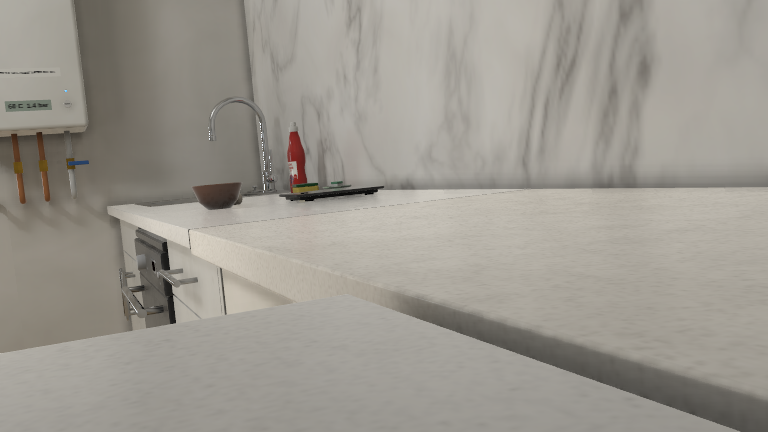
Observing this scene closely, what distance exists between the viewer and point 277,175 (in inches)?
108.74

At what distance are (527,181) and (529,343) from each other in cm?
104.2

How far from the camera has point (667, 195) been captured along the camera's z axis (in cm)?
86.7

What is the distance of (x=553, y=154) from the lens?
4.019ft

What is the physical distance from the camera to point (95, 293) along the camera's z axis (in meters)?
2.71

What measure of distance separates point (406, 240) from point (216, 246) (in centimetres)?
31.5

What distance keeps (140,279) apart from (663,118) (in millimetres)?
1611

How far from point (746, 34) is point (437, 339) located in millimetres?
777

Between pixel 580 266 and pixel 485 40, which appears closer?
pixel 580 266

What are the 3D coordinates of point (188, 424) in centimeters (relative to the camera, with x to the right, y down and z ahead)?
(-5.7, 6.1, 20.5)

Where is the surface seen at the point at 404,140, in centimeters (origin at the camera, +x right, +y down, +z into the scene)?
(5.1, -18.7, 173.5)

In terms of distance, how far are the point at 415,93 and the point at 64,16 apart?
1439mm

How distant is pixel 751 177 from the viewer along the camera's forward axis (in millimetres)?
882

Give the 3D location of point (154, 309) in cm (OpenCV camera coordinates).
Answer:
(-53.8, 21.9, 164.5)

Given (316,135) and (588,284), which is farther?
(316,135)

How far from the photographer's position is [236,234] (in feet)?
2.83

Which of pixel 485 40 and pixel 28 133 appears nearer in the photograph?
pixel 485 40

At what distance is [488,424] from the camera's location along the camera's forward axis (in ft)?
0.61

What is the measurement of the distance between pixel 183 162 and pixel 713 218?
2503 mm

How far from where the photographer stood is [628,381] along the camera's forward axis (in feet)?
0.78

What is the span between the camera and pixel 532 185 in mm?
1289

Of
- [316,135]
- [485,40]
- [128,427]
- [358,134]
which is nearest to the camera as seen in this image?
[128,427]

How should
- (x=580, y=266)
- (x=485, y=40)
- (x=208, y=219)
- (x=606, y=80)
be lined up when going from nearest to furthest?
1. (x=580, y=266)
2. (x=606, y=80)
3. (x=208, y=219)
4. (x=485, y=40)
